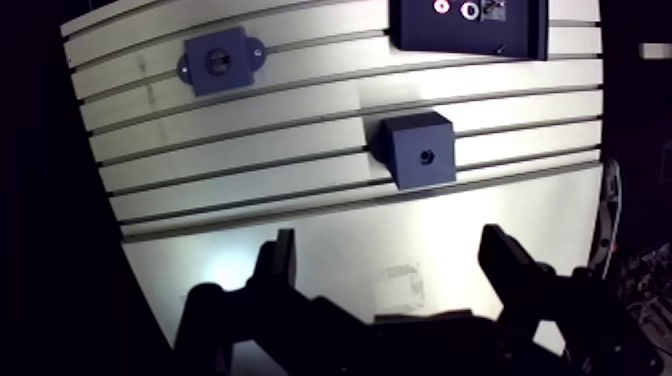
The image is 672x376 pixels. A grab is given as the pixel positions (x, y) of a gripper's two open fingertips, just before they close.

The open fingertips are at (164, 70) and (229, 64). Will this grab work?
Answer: No

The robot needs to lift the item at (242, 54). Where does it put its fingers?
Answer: [[214, 27], [227, 95]]

